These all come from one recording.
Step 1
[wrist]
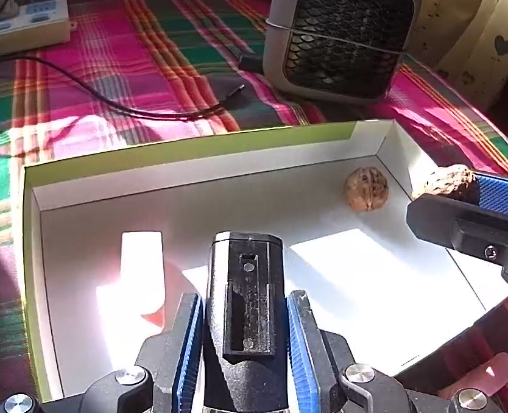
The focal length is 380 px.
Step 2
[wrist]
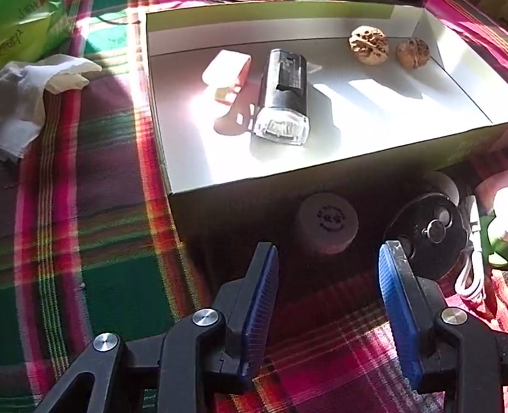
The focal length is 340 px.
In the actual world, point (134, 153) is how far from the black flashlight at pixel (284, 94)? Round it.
3 inches
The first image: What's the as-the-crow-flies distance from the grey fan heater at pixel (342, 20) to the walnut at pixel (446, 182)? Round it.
7 inches
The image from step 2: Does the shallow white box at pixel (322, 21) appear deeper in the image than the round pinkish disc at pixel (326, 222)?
Yes
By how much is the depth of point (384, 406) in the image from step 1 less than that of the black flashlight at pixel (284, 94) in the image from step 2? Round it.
4 inches
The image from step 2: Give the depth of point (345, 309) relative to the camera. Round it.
6 inches
